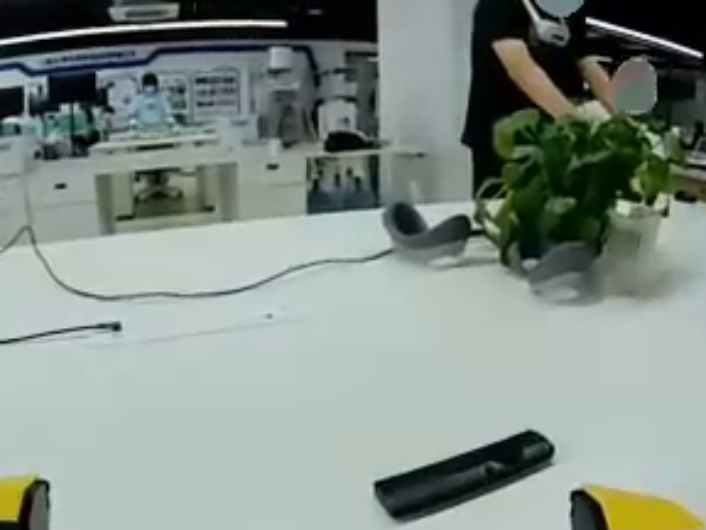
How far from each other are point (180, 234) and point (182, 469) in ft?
2.622

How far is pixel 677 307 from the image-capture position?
66.4 cm

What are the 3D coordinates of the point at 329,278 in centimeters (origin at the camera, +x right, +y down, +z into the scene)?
(-3.7, 2.2, 82.2)

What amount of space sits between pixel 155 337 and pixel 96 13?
551.6cm

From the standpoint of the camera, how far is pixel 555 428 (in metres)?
0.425

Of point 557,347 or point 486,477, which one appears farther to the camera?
point 557,347

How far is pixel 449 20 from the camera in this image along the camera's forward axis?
293.9 centimetres

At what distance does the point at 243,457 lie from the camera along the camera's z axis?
396 mm

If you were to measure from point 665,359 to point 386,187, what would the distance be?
2.930 meters

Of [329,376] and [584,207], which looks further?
[584,207]

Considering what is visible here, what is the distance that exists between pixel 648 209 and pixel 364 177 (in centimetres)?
309.7

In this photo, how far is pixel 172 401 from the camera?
1.541 ft

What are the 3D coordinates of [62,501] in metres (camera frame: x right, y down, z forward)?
(-0.215, 0.183, 0.319)

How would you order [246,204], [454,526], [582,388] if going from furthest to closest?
[246,204]
[582,388]
[454,526]

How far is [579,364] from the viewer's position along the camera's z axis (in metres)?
0.533

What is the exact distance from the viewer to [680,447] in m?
0.371

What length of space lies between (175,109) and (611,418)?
5474mm

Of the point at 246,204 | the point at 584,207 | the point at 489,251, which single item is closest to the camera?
the point at 584,207

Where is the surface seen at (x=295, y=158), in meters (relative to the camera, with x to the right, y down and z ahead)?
(-0.317, -0.590, 2.824)

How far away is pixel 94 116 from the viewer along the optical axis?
15.503 feet

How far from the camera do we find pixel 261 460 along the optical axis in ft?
1.292

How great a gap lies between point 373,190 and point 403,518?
3435mm

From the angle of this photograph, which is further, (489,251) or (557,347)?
(489,251)
